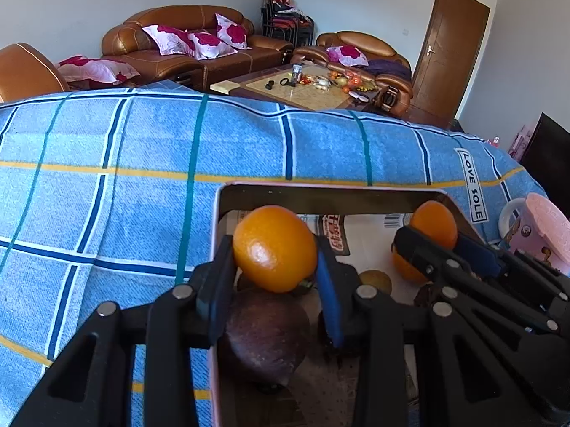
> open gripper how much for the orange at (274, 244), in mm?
33 millimetres
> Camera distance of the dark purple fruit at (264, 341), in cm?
8.7 centimetres
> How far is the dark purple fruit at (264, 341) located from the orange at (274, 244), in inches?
1.6 inches
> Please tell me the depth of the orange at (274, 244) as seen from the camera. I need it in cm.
9.9 centimetres
